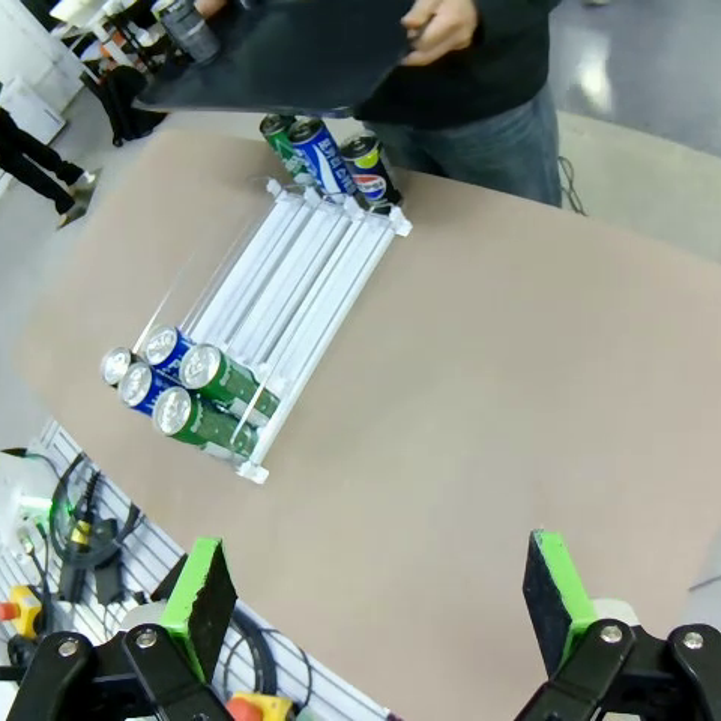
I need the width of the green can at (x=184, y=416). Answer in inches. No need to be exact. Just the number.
2
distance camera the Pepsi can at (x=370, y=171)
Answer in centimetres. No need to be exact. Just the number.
64
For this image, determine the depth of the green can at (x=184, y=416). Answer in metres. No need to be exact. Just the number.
0.53
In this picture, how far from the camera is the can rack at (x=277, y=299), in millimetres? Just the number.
717
